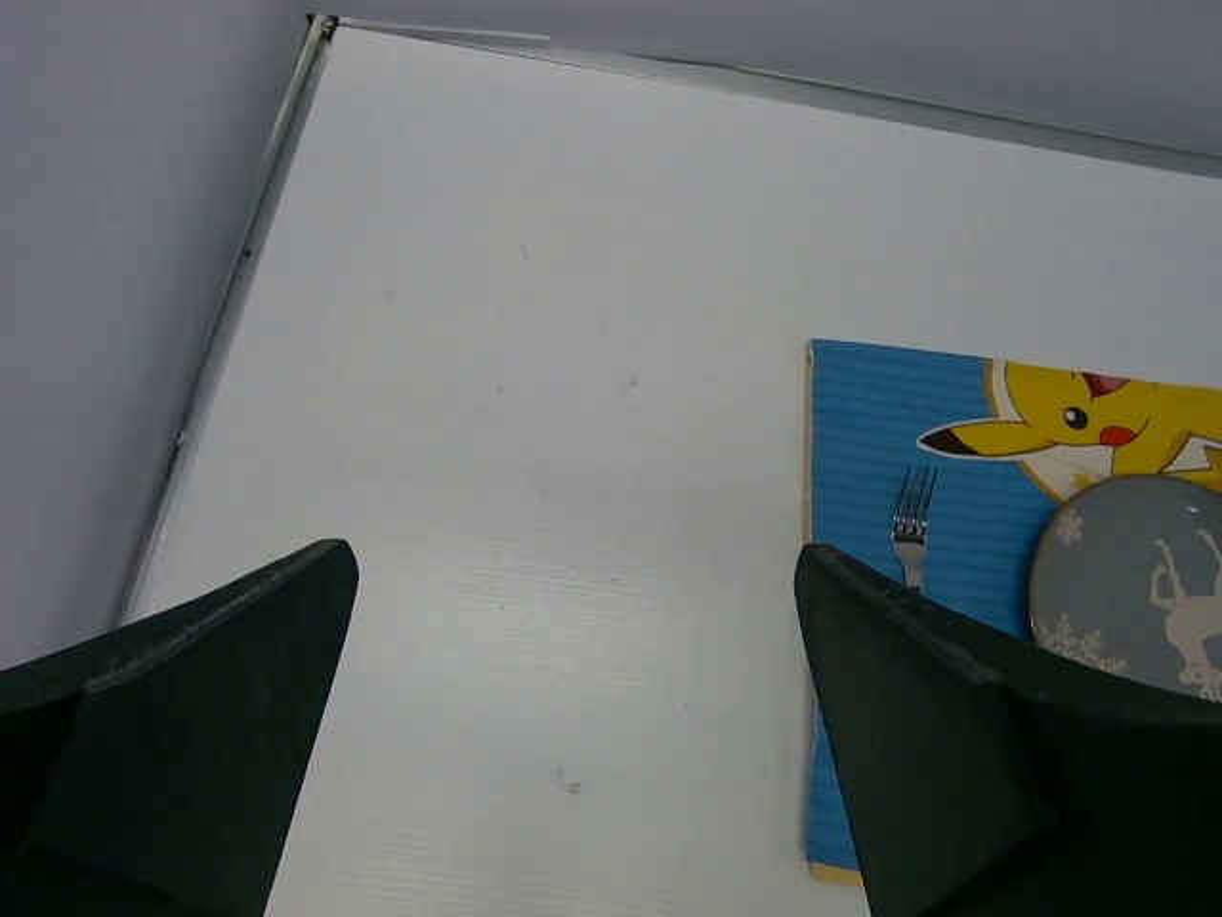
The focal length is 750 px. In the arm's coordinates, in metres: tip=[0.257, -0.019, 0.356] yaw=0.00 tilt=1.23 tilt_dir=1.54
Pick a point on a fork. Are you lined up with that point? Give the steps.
Fork: at (909, 520)
Spot straight below the gripper: (546, 683)
Gap right in the picture ≈ 0.249 m
Gap up in the picture ≈ 0.109 m
Picture right, in the arm's axes = (cos(yaw), sin(yaw)) = (cos(0.00), sin(0.00)) = (1.000, 0.000)
Picture up, in the arm's axes = (-sin(yaw), cos(yaw)) = (0.000, 1.000)
Move = gap right × picture right + gap up × picture up = 0.249 × (1.000, 0.000) + 0.109 × (0.000, 1.000) = (0.249, 0.109) m
New position = tip + move = (0.257, -0.019) + (0.249, 0.109) = (0.506, 0.090) m
Distance to move = √(0.249² + 0.109²) = 0.272 m
Lined up (within 0.02 m)? 0.272 ≥ 0.02, so no
